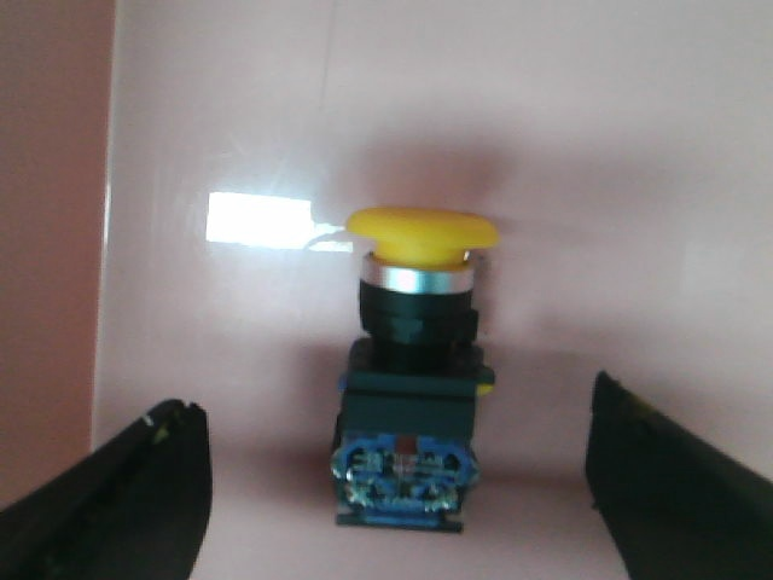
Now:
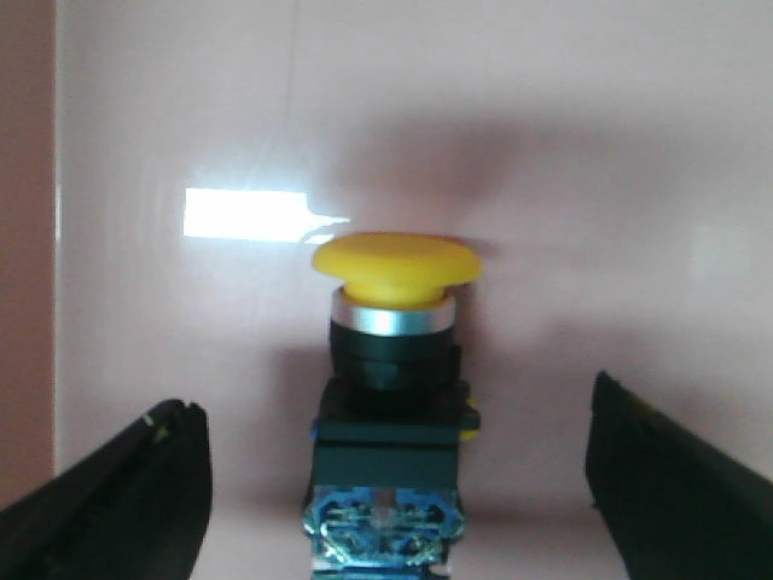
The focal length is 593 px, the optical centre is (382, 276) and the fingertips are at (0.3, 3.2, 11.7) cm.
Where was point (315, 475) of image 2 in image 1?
[344, 421]
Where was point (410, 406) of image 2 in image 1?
[431, 361]
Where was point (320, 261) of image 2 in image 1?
[353, 223]
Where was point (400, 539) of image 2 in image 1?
[419, 485]
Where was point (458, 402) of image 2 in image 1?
[474, 363]
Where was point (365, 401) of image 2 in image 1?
[390, 358]
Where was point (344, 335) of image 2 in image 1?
[374, 292]
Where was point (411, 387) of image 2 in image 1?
[433, 342]
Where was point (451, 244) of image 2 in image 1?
[471, 214]
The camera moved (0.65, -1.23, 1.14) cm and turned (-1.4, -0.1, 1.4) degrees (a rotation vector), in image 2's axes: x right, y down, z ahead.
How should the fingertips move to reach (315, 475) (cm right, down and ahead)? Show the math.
Same point in image 1: (344, 421)
Lens distortion: small
With the camera's turn undone = (344, 421) rotated by (1.4, 0.1, -1.4) degrees = (349, 407)
Shift in y = 407 − 475 = -68 px
Pixels from centre = 407 − 276 = 131 px
Depth = (focal length × move down − pixels from centre × move ahead) / shift = (593 × (-1.23) − 131 × 1.14) / (-68) = (-729.39 − 149.34) / (-68) = -878.73 / (-68) = 12.9 cm
Right of the camera = (x − centre x) × depth / focal length = (315 − 382) × 12.9 / 593 = -1.5 cm
Down from the camera = (y − centre y) × depth / focal length = (475 − 276) × 12.9 / 593 = 4.3 cm
From the fingertips = (right, down, depth) − fingertips = (-1.5, 4.3, 12.9) − (0.3, 3.2, 11.7) = (-1.8, 1.1, 1.2) cm
Is that point where the fingertips would close? maybe
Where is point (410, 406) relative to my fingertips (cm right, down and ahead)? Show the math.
Same point in image 1: (431, 361)
Lens distortion: small
With the camera's turn undone = (431, 361) rotated by (1.4, 0.1, -1.4) degrees = (434, 345)
Shift in y = 345 − 406 = -61 px
Pixels from centre = 345 − 276 = 69 px
Depth = (focal length × move down − pixels from centre × move ahead) / shift = (593 × (-1.23) − 69 × 1.14) / (-61) = (-729.39 − 78.66) / (-61) = -808.05 / (-61) = 13.2 cm
Right of the camera = (x − centre x) × depth / focal length = (410 − 382) × 13.2 / 593 = 0.6 cm
Down from the camera = (y − centre y) × depth / focal length = (406 − 276) × 13.2 / 593 = 2.9 cm
From the fingertips = (right, down, depth) − fingertips = (0.6, 2.9, 13.2) − (0.3, 3.2, 11.7) = (0.3, -0.3, 1.5) cm
Is that point where the fingertips would close? no
